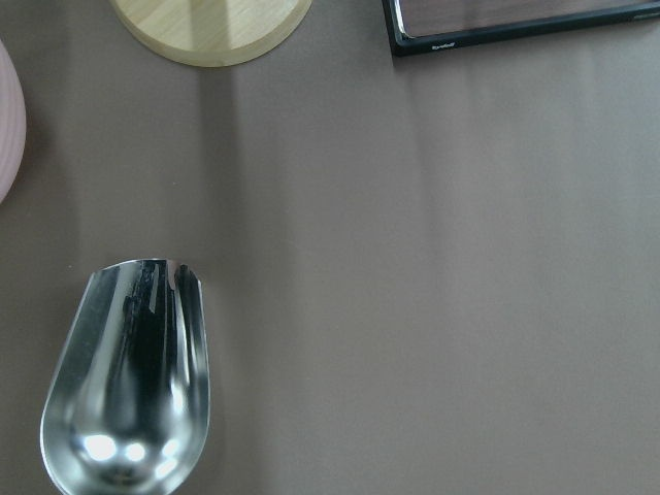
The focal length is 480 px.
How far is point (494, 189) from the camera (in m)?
0.330
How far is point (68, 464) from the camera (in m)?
0.271
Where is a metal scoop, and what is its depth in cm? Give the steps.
Location: (125, 420)
Edge pixels: (54, 377), (207, 377)
Span in the image = 207 - 54 = 153 px
True span: about 8.8 cm
Distance = focal length * true span / span in the image = 480 * 8.8 / 153 = 27.6 cm
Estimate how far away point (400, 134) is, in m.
0.331
